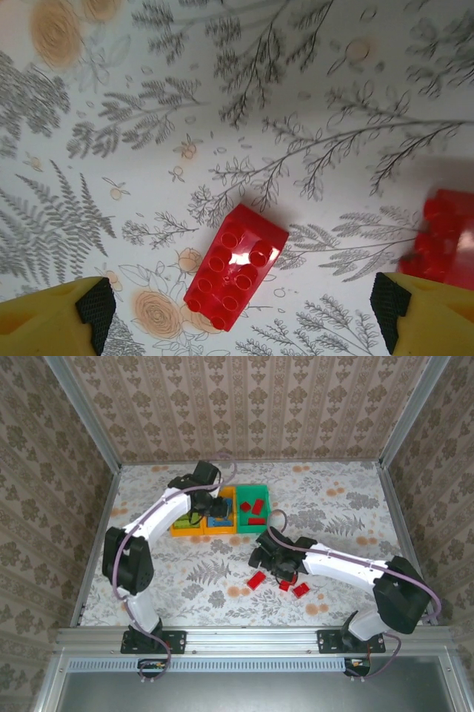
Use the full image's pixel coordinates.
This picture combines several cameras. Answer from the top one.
Input: Can you estimate how wide the red lego at (235, 267) actually is (cm)? A rough figure will do. Format: JSON
Output: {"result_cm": 3}
Input: From this vantage point, how far off is the red lego at (235, 267) (cm)? A rough figure will do. Format: JSON
Output: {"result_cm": 15}
Input: How long is the red lego at (235, 267) at its longest point (cm)? A rough figure will do. Format: JSON
Output: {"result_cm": 6}
